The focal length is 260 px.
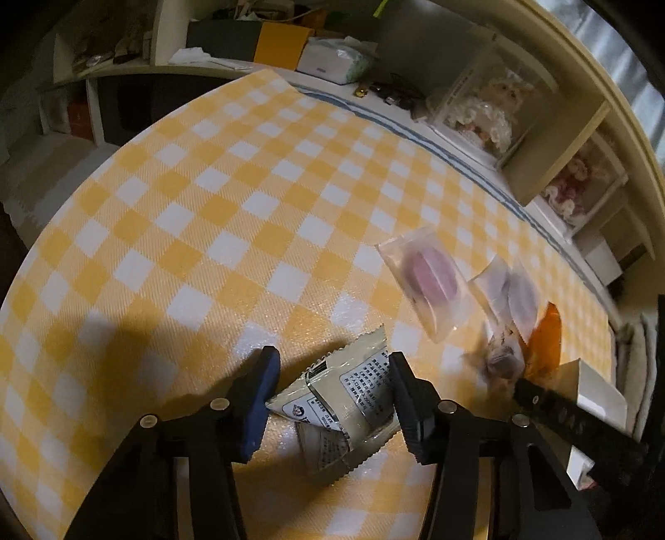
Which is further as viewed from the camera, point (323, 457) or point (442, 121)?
point (442, 121)

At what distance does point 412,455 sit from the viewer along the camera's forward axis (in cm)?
13.4

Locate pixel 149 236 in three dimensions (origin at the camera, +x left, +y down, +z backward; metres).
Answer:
(0.111, -0.033, -0.127)

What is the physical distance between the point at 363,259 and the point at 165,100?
0.53m

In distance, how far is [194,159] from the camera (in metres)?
0.15

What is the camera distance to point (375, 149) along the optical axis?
22.8 centimetres

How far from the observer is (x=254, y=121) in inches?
7.54

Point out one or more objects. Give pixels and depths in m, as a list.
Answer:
- crumpled silver pack (345, 399): 0.102 m
- yellow checked cloth (187, 200): 0.145 m

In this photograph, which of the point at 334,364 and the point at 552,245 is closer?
the point at 334,364

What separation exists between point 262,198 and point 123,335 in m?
0.12

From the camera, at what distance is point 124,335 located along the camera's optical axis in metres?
0.10

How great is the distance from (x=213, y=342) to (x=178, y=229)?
0.239ft

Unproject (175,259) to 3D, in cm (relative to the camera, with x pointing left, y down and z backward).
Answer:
(9.1, -1.8, -13.1)

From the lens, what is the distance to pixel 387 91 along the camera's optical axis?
1.110ft

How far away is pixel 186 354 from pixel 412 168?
24.6cm

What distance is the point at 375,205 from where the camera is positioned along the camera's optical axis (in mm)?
197

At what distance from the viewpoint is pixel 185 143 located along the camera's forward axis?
6.05 inches

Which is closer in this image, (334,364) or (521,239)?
(334,364)
